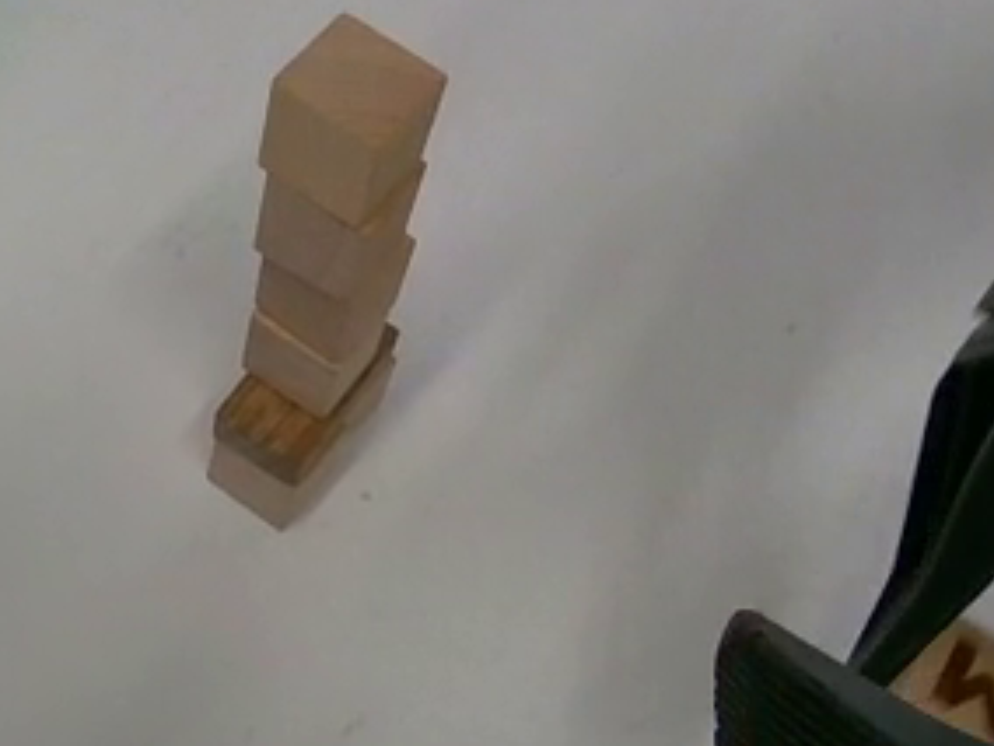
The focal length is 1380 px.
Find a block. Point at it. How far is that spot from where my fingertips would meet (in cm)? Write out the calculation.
Where the fingertips would meet: pixel (311, 634), depth ≈ 14.9 cm
Block: pixel (358, 96), depth ≈ 30.6 cm
Ahead = object depth - fingertip depth = 30.6 - 14.9 = 15.7 cm
Right of the fingertips ≈ 0.4 cm
Down from the fingertips ≈ -10.1 cm
Distance = √(ahead² + right² + down²) = √(15.7² + 0.4² + (-10.1)²) = 18.7 cm
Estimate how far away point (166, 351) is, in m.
0.457
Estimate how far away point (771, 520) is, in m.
0.472
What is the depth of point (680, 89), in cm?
56.1
